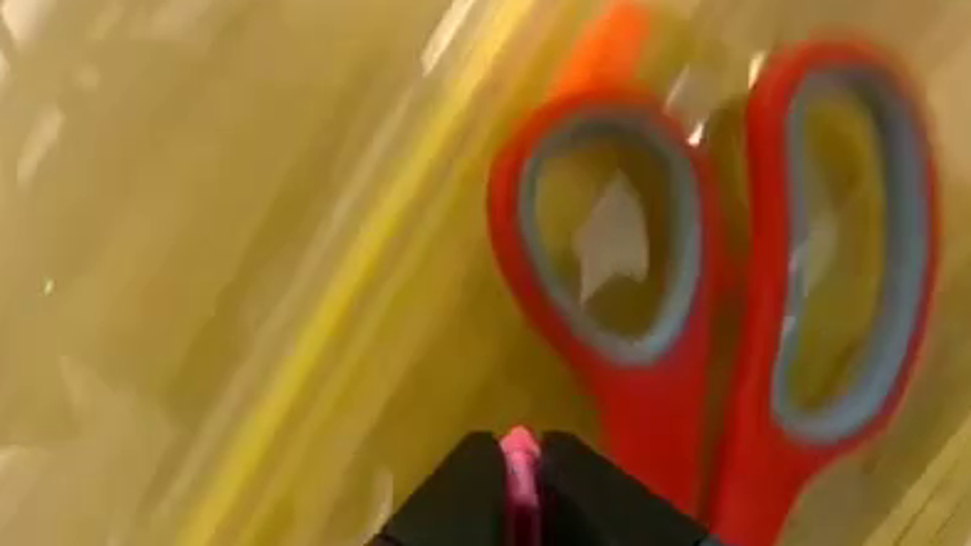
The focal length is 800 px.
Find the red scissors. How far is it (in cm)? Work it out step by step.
Pixel: (646, 371)
Opposite edges: (561, 93), (904, 392)
Size in the image = √((904 - 561)² + (392 - 93)²) = 455 px
Real size ≈ 7.9 cm
Depth = focal length × real size / size in the image = 800 × 7.9 / 455 = 13.9 cm
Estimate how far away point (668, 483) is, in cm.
14.0
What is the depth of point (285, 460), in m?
0.156
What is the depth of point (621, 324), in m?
0.146
